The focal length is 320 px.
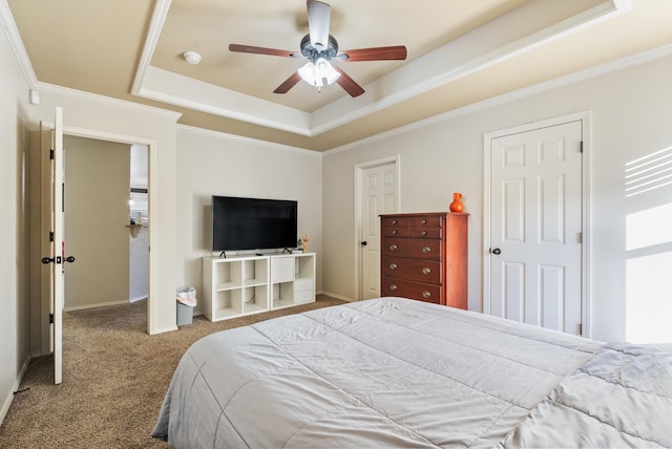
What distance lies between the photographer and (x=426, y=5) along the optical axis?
7.23 feet

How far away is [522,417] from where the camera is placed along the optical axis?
835 mm

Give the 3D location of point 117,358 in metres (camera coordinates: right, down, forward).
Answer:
(-1.91, 1.17, 2.78)

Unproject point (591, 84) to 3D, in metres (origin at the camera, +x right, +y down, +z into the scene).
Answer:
(2.03, -1.12, 2.54)

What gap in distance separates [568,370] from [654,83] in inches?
95.1

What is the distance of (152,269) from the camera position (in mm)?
3354

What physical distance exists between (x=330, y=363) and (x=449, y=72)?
97.8 inches

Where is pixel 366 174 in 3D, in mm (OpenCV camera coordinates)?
(451, -727, 4645)

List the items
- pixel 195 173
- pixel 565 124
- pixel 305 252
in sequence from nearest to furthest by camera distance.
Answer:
pixel 565 124
pixel 195 173
pixel 305 252

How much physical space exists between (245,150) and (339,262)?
217 cm

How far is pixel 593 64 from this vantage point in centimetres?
244

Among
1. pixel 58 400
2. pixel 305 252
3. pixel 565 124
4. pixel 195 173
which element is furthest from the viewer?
pixel 305 252

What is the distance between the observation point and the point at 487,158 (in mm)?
3158

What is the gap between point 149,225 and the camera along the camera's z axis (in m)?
3.32

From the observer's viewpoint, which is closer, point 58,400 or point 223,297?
point 58,400

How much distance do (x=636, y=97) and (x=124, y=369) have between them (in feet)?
14.6

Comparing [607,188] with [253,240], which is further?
[253,240]

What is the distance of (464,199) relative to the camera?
3.36 m

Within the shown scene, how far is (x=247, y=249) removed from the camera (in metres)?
4.24

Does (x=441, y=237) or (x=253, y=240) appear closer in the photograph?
(x=441, y=237)

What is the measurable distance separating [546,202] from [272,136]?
330cm

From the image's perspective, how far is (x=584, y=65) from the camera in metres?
2.45

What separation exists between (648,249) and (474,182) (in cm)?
143
